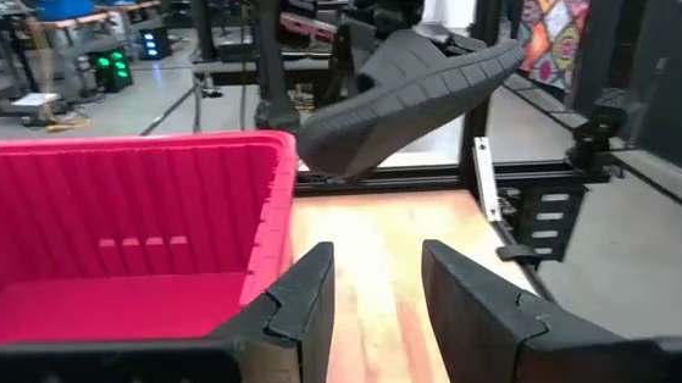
**Determine whether the spot at pixel (x=100, y=70) is positioned farther from the camera than the held slide at (x=411, y=95). Write 1 for yes and 0 for no.**
1

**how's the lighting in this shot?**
bright, a bit washed out

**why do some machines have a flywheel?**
it stores spinning energy so the machine runs more smoothly.

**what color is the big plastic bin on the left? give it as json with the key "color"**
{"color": "pink"}

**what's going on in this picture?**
a dark piece of footwear is held up above a wooden work surface beside a plastic bin, with gripper jaws in front and a workshop-like room behind.

